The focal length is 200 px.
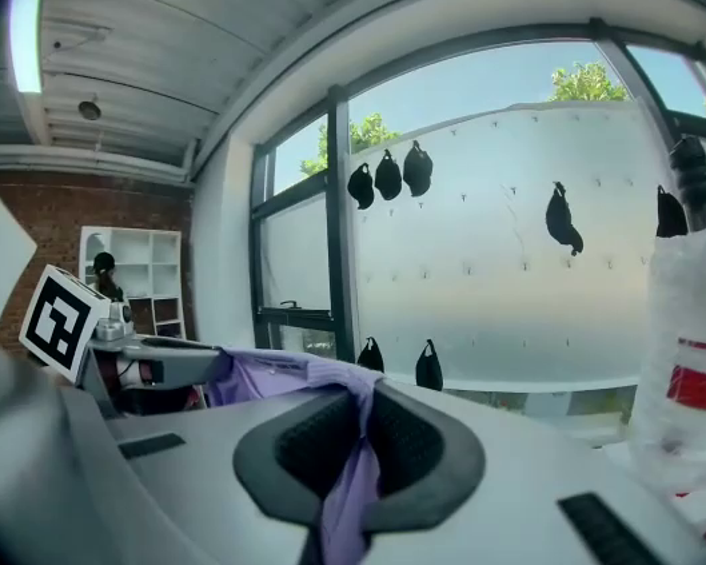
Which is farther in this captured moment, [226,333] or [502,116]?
[226,333]

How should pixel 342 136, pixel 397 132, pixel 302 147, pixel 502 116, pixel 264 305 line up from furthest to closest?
1. pixel 264 305
2. pixel 302 147
3. pixel 342 136
4. pixel 397 132
5. pixel 502 116

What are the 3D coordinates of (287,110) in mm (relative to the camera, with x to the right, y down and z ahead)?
(-510, -1285, 1214)

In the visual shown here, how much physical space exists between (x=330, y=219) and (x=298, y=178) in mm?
591

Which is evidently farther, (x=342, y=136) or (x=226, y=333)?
(x=226, y=333)

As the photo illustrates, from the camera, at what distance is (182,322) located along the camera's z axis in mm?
1755

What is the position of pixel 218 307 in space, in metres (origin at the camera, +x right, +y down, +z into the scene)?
(-1.072, 0.199, 1.451)

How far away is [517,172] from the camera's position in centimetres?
60.2

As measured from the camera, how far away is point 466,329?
29.99 inches

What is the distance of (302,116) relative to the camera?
1284 mm

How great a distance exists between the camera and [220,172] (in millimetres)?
1448

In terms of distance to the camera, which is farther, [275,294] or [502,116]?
[275,294]

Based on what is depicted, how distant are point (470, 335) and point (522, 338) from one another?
213 millimetres

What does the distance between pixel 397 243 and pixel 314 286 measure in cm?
56.7

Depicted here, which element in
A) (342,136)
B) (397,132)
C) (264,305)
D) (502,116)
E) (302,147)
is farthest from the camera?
(264,305)

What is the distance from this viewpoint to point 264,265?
1.56 m

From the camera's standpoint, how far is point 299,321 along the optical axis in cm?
126.7

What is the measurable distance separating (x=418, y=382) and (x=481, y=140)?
112.7 centimetres

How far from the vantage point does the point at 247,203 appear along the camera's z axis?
5.095ft

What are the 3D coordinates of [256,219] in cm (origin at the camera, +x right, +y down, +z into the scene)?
(-79.7, -51.5, 155.8)

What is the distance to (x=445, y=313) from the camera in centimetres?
81.6

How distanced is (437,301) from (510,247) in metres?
0.38

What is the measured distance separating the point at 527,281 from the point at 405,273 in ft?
1.72
